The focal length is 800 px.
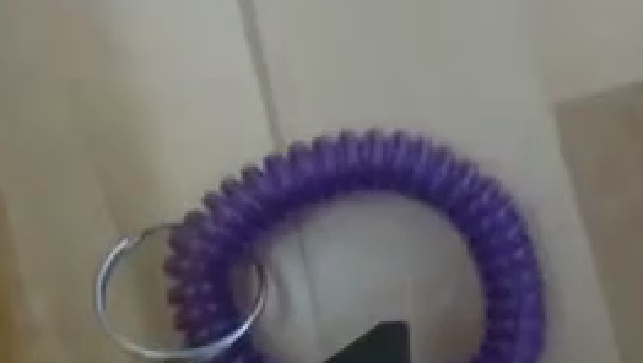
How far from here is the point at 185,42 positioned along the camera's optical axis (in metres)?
0.14

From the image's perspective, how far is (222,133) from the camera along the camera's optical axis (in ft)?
0.43

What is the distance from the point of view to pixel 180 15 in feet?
0.45

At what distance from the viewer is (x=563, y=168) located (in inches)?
4.75

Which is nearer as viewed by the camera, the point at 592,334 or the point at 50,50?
the point at 592,334

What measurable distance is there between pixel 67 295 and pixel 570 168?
81 mm

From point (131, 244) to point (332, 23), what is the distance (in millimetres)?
47

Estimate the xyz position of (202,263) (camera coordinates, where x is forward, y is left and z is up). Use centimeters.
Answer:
(12.6, 1.7, -1.3)

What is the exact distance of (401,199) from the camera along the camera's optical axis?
0.12 meters

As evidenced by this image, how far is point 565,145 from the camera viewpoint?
121mm

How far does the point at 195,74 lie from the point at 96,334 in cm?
4.4

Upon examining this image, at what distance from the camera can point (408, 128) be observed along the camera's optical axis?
12.7 centimetres

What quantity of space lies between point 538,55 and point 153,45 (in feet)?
0.20

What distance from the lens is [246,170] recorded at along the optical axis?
12.8cm

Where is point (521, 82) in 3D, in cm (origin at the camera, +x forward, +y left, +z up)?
(12.4, -3.2, 1.6)

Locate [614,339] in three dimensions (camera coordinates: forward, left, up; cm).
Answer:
(11.6, -4.5, -2.4)

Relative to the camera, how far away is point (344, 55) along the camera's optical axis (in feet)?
0.43

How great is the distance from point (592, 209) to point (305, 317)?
4.8 centimetres
